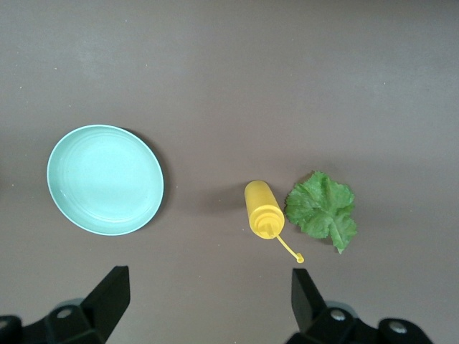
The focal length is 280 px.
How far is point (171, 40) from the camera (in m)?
0.44
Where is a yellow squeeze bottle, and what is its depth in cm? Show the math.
Pixel: (267, 220)
Opposite edges: (254, 232), (284, 218)
Size in pixels = sqrt((284 - 254)**2 + (232 - 218)**2) = 33 px
True size ~ 4.4 cm
Depth = focal length * true size / size in pixels = 280 * 4.4 / 33 = 37.3 cm
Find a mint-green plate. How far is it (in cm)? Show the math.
Pixel: (105, 182)
Opposite edges: (62, 137), (147, 222)
Size in pixels = sqrt((147 - 62)**2 + (222 - 137)**2) = 120 px
True size ~ 19.8 cm
Depth = focal length * true size / size in pixels = 280 * 19.8 / 120 = 46.2 cm
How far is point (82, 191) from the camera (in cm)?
49.4
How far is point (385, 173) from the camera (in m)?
0.50
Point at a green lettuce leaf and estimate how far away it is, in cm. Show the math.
Pixel: (319, 203)
Opposite edges: (292, 190), (356, 226)
Size in pixels = sqrt((356 - 292)**2 + (226 - 190)**2) = 73 px
True size ~ 14.3 cm
Depth = focal length * true size / size in pixels = 280 * 14.3 / 73 = 54.8 cm
